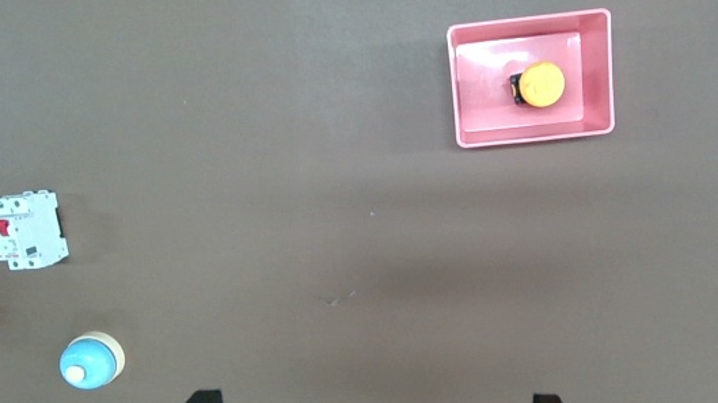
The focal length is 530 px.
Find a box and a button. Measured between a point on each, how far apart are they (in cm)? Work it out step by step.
Box: at (599, 65), depth ≈ 49.0 cm
Button: at (542, 86), depth ≈ 45.7 cm
Difference across the image ≈ 6.7 cm
Depth difference = 49.0 - 45.7 = 3.3 cm
Distance = sqrt(difference across the image^2 + depth difference^2) = sqrt(6.7^2 + 3.3^2) = 7.5 cm
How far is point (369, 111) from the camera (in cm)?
55.0
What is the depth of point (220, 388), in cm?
62.1
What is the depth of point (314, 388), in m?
0.617
